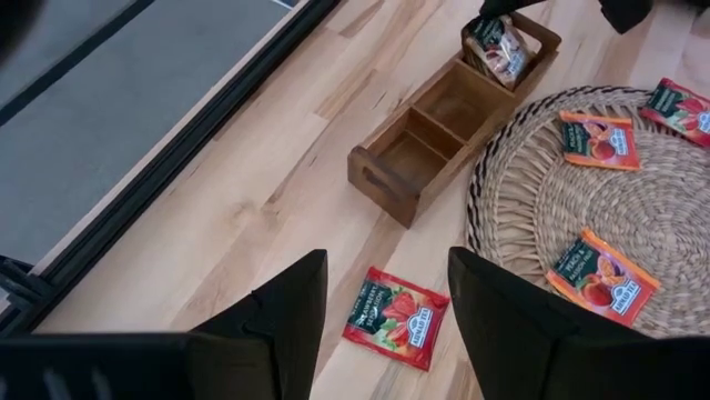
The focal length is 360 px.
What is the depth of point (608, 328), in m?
0.06
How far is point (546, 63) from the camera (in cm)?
36.7
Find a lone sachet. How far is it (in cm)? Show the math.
Position in the image: (394, 318)
Opposite edges: (355, 301), (437, 335)
Span in pixels = sqrt((437 - 355)**2 + (335 - 301)**2) = 89 px
Real span ~ 7.4 cm
Depth = focal length * real span / span in pixels = 360 * 7.4 / 89 = 29.9 cm
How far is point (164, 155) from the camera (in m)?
0.35
